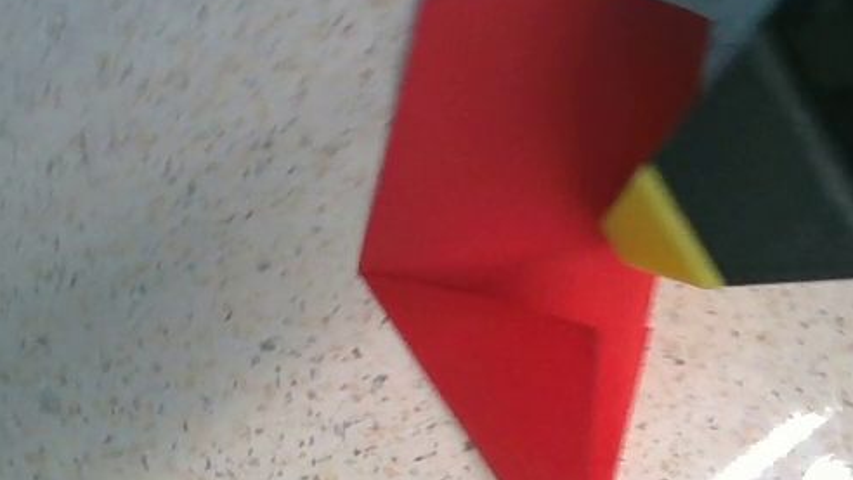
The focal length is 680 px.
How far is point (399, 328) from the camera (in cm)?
22.5
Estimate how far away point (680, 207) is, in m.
0.159
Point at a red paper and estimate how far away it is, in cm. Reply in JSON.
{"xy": [546, 84], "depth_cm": 23.0}
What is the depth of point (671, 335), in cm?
23.0
